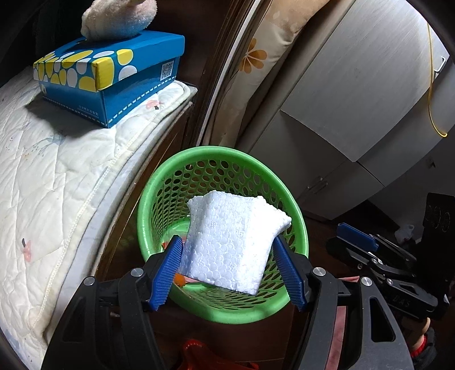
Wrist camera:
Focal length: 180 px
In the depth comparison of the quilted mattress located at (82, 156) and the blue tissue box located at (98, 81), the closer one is the blue tissue box.
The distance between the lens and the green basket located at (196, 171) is 30.1cm.
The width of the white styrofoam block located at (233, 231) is 5.6cm.
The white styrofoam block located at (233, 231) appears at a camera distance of 10.8cm.
